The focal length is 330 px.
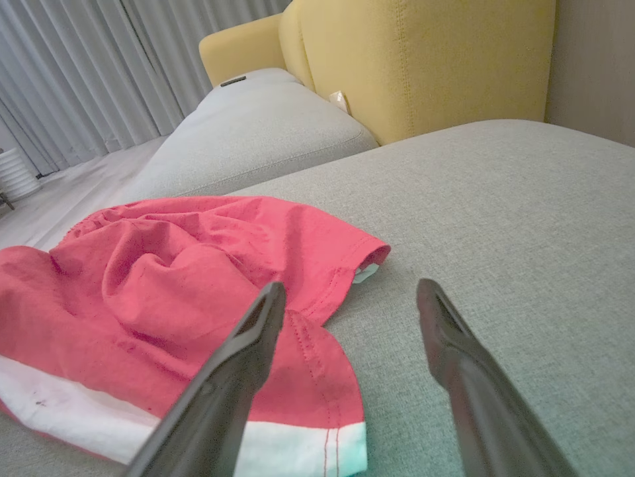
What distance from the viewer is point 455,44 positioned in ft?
1.742

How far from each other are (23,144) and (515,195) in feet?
14.965

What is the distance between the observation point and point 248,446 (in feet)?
0.442

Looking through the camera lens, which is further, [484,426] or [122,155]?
[122,155]

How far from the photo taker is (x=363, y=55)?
0.679 m

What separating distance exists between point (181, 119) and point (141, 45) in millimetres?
699

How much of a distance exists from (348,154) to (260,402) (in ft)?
1.894

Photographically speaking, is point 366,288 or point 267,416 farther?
point 366,288

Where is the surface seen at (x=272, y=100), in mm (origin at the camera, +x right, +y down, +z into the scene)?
(-138, -430, 1071)

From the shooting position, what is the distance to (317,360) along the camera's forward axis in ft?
0.473

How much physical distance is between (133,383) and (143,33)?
3937 millimetres

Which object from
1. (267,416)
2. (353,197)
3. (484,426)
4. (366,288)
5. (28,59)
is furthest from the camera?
(28,59)

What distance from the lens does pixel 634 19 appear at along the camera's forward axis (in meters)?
0.426

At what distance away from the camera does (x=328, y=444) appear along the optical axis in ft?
0.425

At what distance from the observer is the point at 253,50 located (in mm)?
2626

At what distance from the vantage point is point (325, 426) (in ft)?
0.441

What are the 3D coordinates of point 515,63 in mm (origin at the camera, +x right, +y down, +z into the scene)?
(345, -306, 556)

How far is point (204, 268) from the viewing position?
19.3 centimetres

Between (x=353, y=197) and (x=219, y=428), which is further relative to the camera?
(x=353, y=197)

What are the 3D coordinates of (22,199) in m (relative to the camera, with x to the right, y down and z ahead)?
(-2.458, -0.320, 2.880)

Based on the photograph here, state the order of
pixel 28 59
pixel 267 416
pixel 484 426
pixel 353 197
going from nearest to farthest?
pixel 484 426, pixel 267 416, pixel 353 197, pixel 28 59

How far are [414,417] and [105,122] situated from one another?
4199 millimetres

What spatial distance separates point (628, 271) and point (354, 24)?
2.275 feet
